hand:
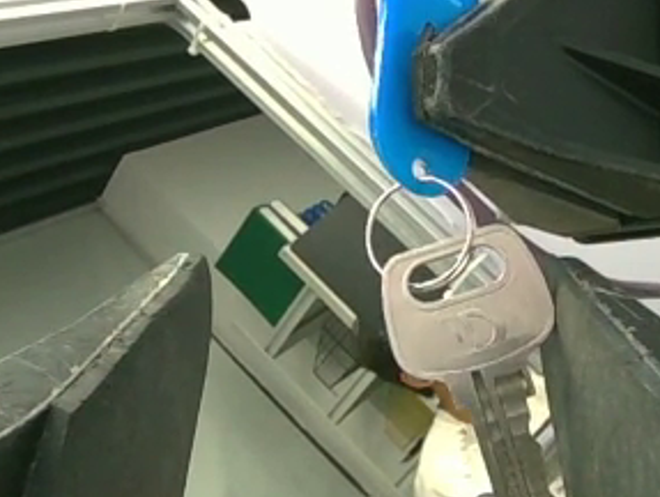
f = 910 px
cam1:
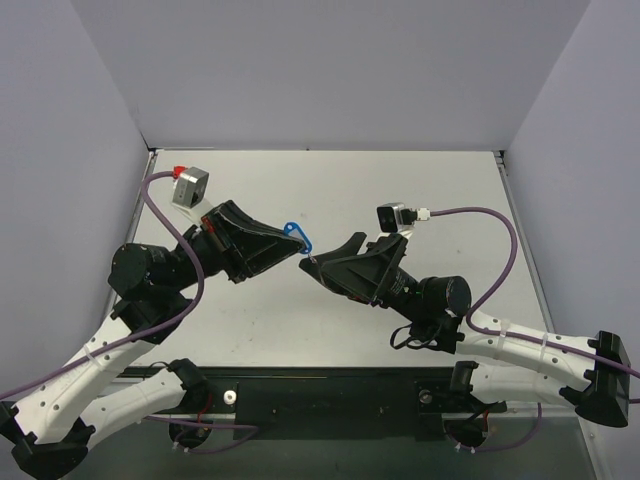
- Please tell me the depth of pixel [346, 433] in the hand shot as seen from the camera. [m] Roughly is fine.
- 3.1 m.
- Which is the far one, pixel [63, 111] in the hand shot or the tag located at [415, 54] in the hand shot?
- Pixel [63, 111] in the hand shot.
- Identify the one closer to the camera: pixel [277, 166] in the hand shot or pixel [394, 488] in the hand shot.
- Pixel [394, 488] in the hand shot.
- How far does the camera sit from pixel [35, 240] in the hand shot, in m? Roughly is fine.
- 3.9 m.
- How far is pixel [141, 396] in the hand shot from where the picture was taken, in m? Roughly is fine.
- 0.1 m.
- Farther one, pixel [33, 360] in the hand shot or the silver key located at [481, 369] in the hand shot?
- The silver key located at [481, 369] in the hand shot.
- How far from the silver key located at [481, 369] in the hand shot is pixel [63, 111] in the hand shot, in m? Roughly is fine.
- 3.8 m.
